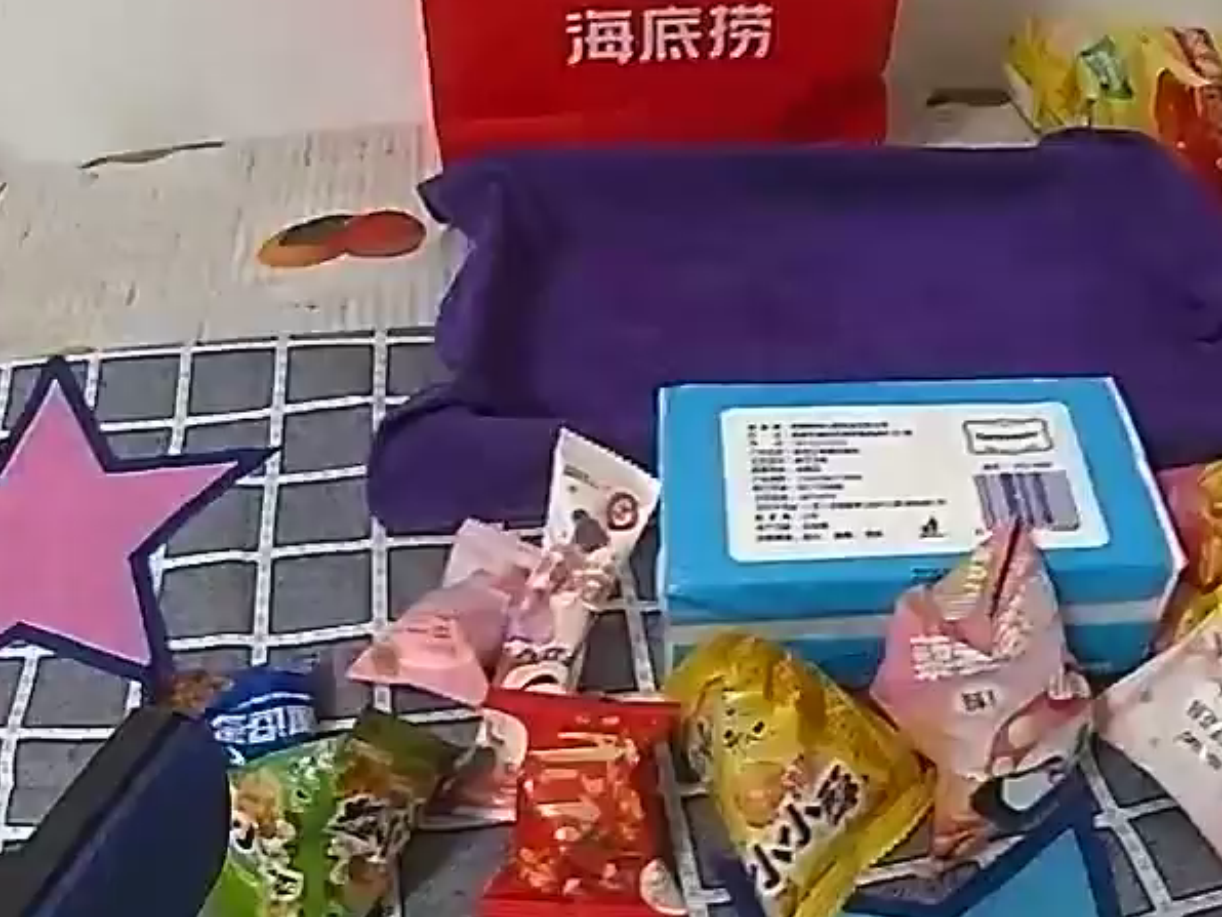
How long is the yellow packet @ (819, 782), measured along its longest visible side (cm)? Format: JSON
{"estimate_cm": 7.9}
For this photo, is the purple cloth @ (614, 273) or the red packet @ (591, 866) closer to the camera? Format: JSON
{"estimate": "red packet"}
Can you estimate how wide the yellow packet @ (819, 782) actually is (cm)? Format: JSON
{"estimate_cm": 5.2}
